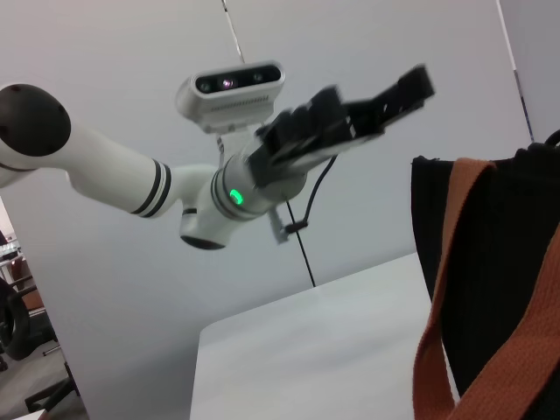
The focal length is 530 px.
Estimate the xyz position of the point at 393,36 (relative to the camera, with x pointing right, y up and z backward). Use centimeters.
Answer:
(16.8, 27.5, -83.8)

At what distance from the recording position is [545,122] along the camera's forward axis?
0.877 m

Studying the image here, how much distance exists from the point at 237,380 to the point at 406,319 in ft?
0.660

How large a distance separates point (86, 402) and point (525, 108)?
2.791ft

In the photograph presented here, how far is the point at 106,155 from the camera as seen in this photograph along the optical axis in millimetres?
484

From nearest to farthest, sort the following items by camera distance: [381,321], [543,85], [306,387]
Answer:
1. [306,387]
2. [381,321]
3. [543,85]

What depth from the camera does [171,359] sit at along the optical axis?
839 mm

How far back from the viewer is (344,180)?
84.9 centimetres

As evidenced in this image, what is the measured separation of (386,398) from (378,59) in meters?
0.555

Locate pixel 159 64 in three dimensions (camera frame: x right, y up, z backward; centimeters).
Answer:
(-18.7, 21.8, -78.9)

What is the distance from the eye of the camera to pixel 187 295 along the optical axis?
0.834 m

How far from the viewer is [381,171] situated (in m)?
0.856

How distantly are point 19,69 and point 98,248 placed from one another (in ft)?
0.914

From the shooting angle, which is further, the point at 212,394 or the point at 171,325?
the point at 171,325

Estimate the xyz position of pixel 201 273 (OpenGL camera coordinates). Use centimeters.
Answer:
(-13.3, -9.8, -83.4)

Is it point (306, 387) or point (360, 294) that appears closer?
point (306, 387)

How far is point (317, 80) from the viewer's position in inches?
32.52

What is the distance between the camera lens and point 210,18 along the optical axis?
31.23 inches

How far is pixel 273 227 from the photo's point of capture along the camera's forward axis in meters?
0.840

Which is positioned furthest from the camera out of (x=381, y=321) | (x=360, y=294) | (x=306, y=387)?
(x=360, y=294)

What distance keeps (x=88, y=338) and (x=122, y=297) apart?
0.259 ft

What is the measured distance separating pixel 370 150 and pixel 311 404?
470mm

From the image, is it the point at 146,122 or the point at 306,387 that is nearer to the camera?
the point at 306,387
